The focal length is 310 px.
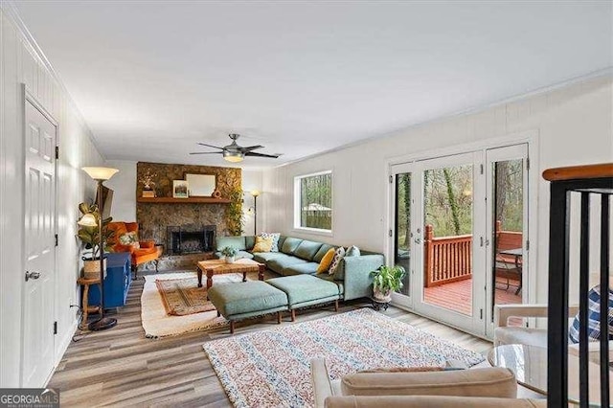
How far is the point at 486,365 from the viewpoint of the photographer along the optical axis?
276 cm

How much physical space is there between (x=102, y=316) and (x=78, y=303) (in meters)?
0.31

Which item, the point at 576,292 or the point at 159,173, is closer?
the point at 576,292

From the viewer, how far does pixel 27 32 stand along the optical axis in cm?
193

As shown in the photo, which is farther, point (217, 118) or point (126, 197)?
point (126, 197)

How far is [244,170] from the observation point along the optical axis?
28.6 feet

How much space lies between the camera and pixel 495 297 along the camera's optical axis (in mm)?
3350

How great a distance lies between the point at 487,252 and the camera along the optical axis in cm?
341

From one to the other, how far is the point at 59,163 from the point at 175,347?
2047 millimetres

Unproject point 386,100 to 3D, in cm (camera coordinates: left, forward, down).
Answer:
(-80, 312, -103)

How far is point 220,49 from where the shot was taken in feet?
7.01

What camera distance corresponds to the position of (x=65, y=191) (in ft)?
10.2

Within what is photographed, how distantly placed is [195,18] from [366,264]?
3.53 meters

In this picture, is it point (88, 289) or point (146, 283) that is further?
point (146, 283)

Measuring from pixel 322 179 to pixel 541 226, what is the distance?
4088 mm

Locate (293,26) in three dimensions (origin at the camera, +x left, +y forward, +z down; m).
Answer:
(0.08, 1.87, -1.06)

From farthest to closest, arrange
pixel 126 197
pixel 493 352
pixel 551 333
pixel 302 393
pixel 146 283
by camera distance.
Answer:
pixel 126 197 → pixel 146 283 → pixel 302 393 → pixel 493 352 → pixel 551 333

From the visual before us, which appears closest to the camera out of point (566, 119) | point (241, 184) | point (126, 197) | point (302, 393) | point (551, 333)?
point (551, 333)

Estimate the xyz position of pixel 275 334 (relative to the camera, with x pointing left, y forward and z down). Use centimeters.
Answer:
(33, 336, 140)

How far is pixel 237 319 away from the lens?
3414 mm

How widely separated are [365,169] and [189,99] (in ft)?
9.42

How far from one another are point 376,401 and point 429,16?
191 centimetres

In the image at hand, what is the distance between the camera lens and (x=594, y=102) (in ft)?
8.46
